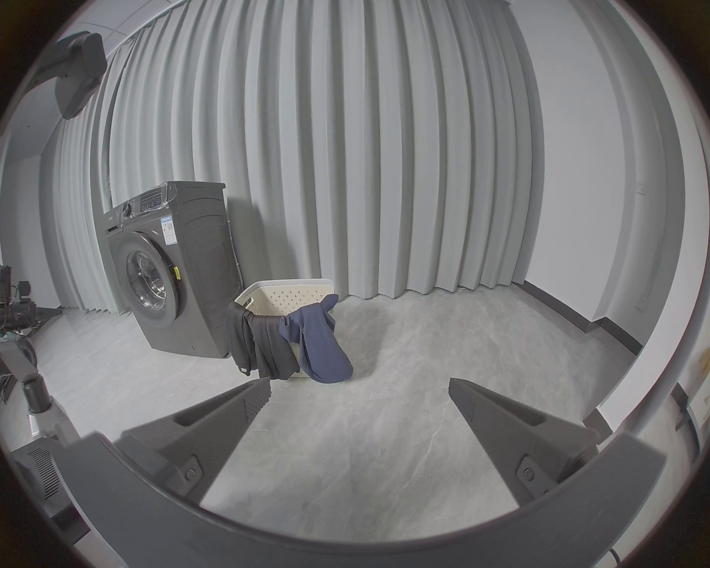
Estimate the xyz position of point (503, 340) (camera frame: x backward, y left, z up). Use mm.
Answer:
(-880, -811, -309)

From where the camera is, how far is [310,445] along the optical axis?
0.497m

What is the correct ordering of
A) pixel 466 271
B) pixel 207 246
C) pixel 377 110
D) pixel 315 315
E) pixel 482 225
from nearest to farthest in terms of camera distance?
pixel 315 315 → pixel 207 246 → pixel 377 110 → pixel 482 225 → pixel 466 271

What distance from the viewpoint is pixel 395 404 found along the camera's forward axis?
2.078ft

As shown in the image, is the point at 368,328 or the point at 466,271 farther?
the point at 466,271

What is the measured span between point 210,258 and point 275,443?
2.662ft

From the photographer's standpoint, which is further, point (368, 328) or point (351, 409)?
point (368, 328)

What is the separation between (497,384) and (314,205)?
1.319 meters

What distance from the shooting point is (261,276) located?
1273 millimetres

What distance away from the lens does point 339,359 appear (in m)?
0.618

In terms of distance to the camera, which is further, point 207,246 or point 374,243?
point 374,243

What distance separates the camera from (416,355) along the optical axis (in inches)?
33.81

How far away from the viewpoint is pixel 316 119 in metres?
0.885

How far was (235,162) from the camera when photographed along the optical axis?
92.1 cm

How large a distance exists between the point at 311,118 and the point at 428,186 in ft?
2.673

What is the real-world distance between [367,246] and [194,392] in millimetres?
1203

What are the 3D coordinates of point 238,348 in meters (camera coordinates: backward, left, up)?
(-0.606, 0.417, -0.228)

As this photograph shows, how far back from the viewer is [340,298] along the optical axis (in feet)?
4.403

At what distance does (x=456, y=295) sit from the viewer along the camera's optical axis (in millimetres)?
1367

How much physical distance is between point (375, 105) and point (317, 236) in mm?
875

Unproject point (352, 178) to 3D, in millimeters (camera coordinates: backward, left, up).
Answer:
(-1055, 18, 627)

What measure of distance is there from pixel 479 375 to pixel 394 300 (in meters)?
0.747

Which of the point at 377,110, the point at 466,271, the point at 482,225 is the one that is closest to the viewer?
the point at 377,110
